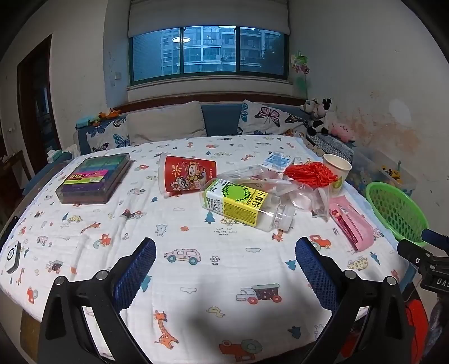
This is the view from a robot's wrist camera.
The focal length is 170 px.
Question: Is the red cartoon-printed cup nearer to the camera than the bottle at (258, 209), or the other way round?
Answer: The bottle.

Question: Straight-line distance, the white cloth at (200, 296) to the red cartoon-printed cup at (181, 175) in m?
Answer: 0.223 m.

Question: Please tell me how long the bottle at (258, 209) is. (Unit: m)
Answer: 0.158 m.

Question: Does a 0.04 m opening suffice to grasp the bottle at (258, 209) across its width? Yes or no?
Answer: No.

